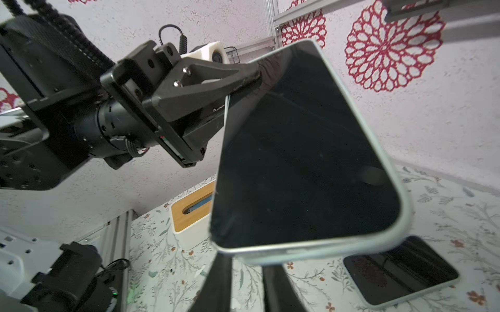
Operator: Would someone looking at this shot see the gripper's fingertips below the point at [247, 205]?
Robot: Yes.
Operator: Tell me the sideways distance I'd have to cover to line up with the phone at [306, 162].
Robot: Around 24 mm right.
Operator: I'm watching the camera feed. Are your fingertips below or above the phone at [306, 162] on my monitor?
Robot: In the picture, the fingertips are below the phone at [306, 162].
